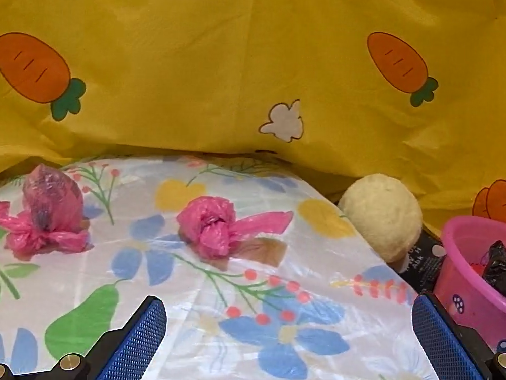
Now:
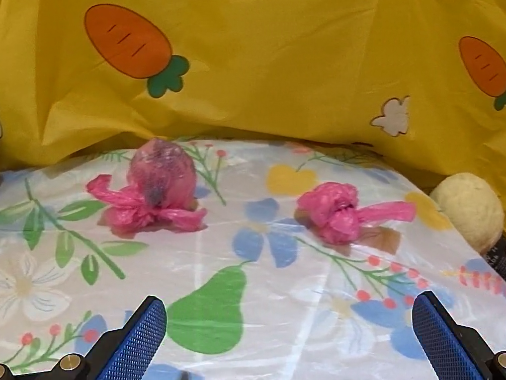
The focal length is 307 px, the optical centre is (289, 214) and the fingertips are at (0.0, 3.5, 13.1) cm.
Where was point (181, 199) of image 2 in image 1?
[66, 222]
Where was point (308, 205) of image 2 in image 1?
[183, 221]
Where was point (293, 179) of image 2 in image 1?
[182, 194]
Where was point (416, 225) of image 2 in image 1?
[307, 234]
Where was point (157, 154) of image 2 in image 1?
[41, 181]
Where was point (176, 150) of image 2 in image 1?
[55, 176]
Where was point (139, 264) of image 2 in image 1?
[31, 285]
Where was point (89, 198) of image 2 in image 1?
out of view
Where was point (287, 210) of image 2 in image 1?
[172, 226]
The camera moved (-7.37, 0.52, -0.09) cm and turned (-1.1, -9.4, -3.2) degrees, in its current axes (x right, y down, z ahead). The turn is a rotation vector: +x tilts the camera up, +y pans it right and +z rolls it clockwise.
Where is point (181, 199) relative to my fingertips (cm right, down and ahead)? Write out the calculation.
In image 1: (66, 222)
Lens distortion: too large to triangulate
Depth ≈ 27.6 cm
Right of the camera ≈ -10.1 cm
Down from the camera ≈ -1.4 cm
From the fingertips = (right, down, depth) − fingertips = (-10.1, -1.4, 27.6) − (0.0, 3.5, 13.1) = (-10.1, -4.9, 14.5) cm
Between the fingers? no
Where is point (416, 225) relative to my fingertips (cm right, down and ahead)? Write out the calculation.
In image 1: (307, 234)
Lens distortion: too large to triangulate
Depth ≈ 33.9 cm
Right of the camera ≈ 15.0 cm
Down from the camera ≈ 1.3 cm
From the fingertips = (right, down, depth) − fingertips = (15.0, 1.3, 33.9) − (0.0, 3.5, 13.1) = (15.0, -2.2, 20.8) cm
Between the fingers? no
